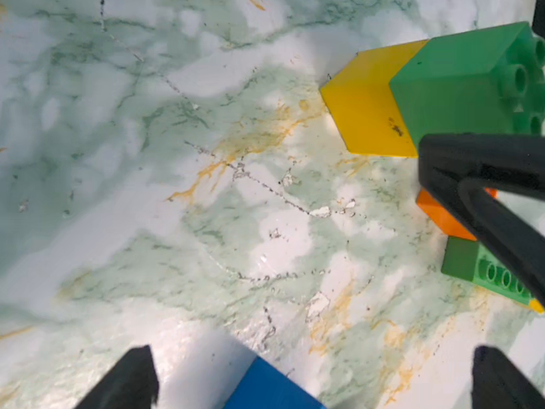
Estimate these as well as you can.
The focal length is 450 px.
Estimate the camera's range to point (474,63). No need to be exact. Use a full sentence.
From the lens, point (474,63) is about 13 cm away.

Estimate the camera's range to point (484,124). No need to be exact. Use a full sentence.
From the lens, point (484,124) is about 13 cm away.

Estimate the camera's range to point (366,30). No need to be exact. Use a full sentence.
From the lens, point (366,30) is about 20 cm away.

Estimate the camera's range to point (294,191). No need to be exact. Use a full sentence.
From the lens, point (294,191) is about 18 cm away.

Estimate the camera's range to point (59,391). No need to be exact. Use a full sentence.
From the lens, point (59,391) is about 14 cm away.

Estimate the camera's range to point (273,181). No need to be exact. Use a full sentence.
From the lens, point (273,181) is about 18 cm away.

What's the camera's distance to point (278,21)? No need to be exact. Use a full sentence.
From the viewpoint of this photo, point (278,21) is 17 cm away.

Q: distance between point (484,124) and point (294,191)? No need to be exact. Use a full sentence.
The real-world distance between point (484,124) and point (294,191) is approximately 8 cm.

